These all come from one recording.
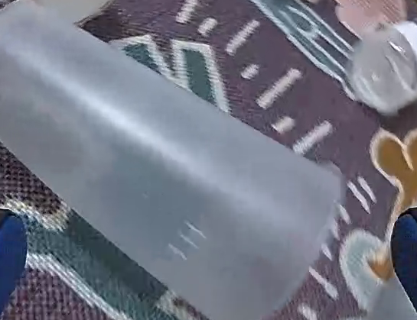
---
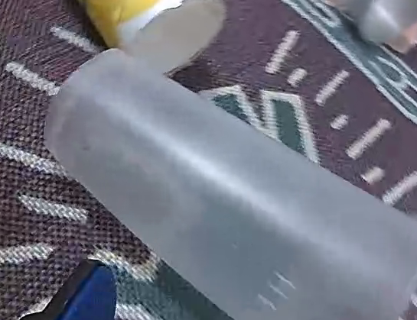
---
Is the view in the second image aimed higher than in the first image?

yes

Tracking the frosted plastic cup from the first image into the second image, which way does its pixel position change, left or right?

right

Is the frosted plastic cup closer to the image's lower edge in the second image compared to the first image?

yes

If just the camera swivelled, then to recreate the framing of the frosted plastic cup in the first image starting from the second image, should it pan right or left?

right

